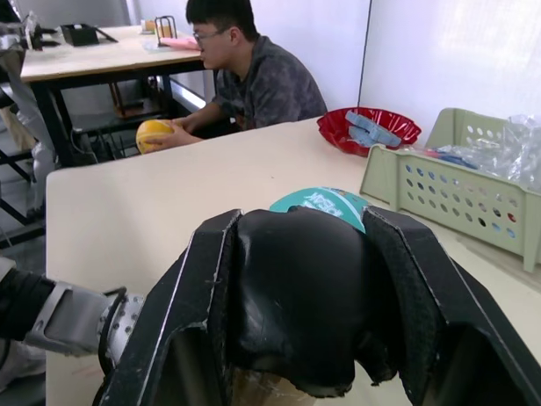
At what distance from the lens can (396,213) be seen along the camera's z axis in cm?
8.4

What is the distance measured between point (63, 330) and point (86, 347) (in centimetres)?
2.7

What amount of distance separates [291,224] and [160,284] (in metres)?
0.03

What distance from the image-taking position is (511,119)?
0.54 meters

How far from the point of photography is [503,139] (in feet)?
1.75

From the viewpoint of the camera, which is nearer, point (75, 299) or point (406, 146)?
point (75, 299)

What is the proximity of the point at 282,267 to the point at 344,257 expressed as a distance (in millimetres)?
15

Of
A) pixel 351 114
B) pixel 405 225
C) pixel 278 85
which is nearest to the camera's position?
pixel 405 225

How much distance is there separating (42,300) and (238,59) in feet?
3.68

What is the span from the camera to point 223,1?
3.649 feet

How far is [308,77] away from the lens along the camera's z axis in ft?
4.07

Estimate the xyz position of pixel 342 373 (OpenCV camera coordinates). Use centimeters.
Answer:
(1.3, 3.2, 6.3)

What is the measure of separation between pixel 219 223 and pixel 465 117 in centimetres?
76.8

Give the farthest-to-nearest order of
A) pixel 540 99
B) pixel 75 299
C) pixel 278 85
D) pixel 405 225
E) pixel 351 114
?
pixel 278 85 > pixel 351 114 > pixel 540 99 > pixel 75 299 > pixel 405 225

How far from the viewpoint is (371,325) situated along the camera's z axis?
0.225 feet

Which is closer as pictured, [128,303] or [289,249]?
[289,249]

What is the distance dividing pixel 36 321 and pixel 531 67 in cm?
90.6

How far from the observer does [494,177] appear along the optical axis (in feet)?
1.52

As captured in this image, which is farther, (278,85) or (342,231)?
(278,85)

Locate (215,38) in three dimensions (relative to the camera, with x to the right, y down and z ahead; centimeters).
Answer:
(-19.1, -57.3, 116.6)

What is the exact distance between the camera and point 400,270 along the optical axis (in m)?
0.07

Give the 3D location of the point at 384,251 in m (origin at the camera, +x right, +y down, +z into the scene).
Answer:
(0.027, 0.011, 0.080)

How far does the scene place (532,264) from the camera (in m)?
0.46
